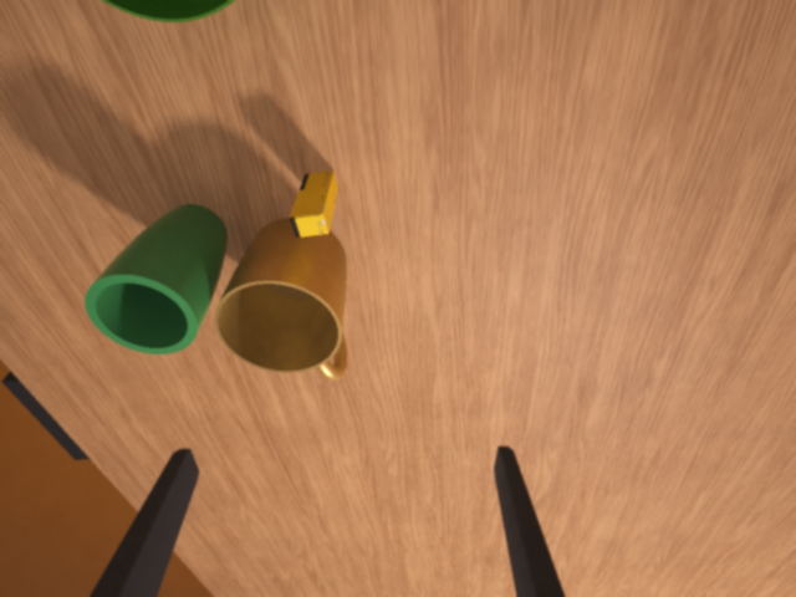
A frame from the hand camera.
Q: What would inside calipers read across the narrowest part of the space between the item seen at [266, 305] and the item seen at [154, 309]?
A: 0.005 metres
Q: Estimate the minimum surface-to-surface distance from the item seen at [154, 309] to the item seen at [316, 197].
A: 0.055 metres
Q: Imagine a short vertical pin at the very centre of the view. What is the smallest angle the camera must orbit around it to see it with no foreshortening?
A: 51 degrees
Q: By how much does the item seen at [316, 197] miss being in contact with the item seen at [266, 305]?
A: 0.017 metres
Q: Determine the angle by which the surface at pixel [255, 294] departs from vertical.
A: 4 degrees
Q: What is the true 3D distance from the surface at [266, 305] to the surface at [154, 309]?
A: 0.071 metres
